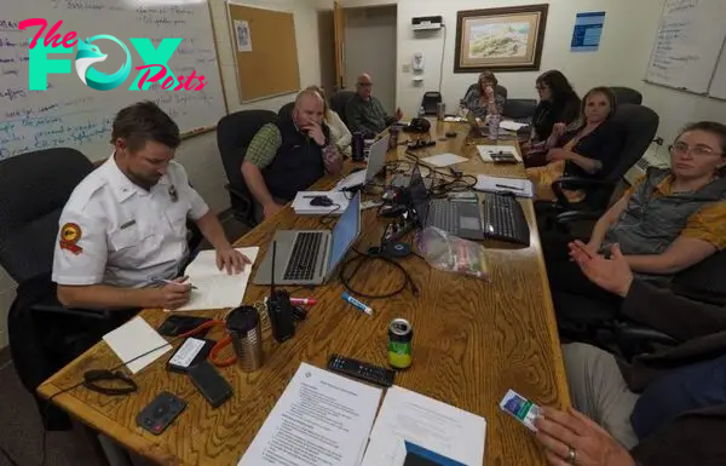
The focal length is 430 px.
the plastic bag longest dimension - 0.8 feet
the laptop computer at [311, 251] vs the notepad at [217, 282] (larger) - The laptop computer
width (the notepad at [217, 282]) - 0.6 feet
